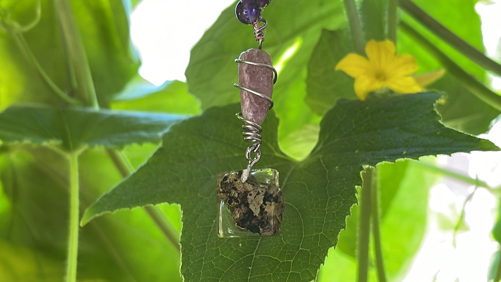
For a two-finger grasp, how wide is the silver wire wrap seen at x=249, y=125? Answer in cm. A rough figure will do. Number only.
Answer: 1
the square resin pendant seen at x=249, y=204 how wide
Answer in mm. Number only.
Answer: 21
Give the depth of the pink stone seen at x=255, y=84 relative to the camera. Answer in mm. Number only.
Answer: 165
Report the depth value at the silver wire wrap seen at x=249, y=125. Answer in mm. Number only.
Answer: 167
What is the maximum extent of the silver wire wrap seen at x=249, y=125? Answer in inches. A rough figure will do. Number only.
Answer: 2
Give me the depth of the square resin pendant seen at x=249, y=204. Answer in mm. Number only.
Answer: 158
